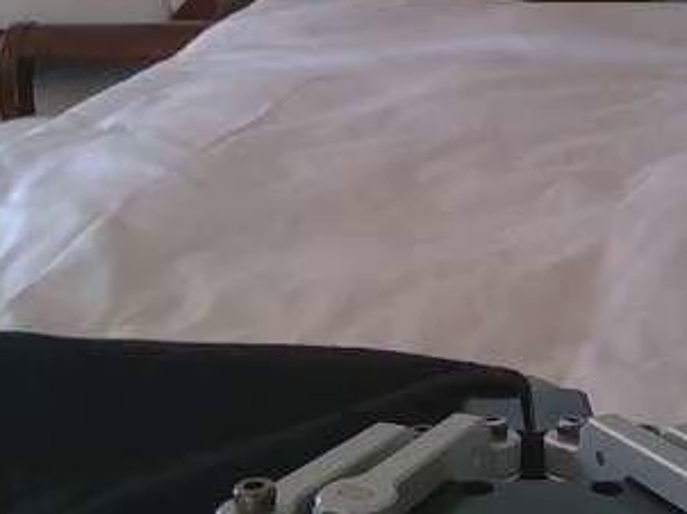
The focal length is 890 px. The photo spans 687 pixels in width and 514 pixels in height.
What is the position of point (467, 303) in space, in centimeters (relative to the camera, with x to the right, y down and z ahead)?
(7.6, 2.8, 54.0)

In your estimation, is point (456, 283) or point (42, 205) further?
point (42, 205)

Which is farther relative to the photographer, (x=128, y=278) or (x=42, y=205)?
(x=42, y=205)

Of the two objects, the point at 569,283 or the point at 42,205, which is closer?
the point at 569,283

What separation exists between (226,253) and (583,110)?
0.373 metres

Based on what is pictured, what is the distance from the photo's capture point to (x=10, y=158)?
92.8 centimetres

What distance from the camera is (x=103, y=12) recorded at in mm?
3036

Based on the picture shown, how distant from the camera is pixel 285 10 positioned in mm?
1306

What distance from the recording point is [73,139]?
0.944m

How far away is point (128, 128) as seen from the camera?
937 mm

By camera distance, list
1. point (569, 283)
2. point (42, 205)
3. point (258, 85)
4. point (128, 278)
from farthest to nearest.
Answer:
1. point (258, 85)
2. point (42, 205)
3. point (128, 278)
4. point (569, 283)

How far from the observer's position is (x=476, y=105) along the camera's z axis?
84.5 centimetres

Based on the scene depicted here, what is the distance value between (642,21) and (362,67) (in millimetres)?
394

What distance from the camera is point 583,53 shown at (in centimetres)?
97.3

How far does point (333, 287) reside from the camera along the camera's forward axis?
22.94 inches

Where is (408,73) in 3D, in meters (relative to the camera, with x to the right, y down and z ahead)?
(0.071, -0.198, 0.955)

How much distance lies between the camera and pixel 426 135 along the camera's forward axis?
79.6 centimetres

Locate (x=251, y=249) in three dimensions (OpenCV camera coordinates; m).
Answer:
(-0.063, -0.006, 0.649)

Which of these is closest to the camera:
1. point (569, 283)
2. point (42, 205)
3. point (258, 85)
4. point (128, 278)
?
point (569, 283)

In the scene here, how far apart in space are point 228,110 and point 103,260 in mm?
319

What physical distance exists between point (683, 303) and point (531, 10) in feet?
2.592

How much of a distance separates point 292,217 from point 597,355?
0.286 m

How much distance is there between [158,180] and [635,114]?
1.387 ft
